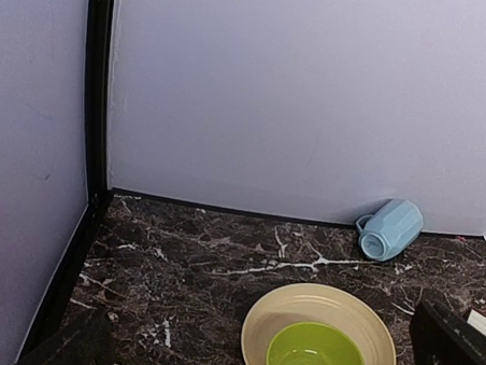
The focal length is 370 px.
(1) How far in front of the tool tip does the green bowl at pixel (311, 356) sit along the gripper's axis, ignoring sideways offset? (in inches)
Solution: 7.1 in
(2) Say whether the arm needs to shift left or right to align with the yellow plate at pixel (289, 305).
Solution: right
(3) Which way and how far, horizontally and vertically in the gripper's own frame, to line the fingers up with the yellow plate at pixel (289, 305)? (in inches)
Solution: right by 1.7 in; down by 12.0 in
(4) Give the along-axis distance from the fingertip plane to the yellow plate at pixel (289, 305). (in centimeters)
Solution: 26.3 cm
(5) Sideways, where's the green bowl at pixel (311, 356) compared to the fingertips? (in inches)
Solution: right by 2.5 in
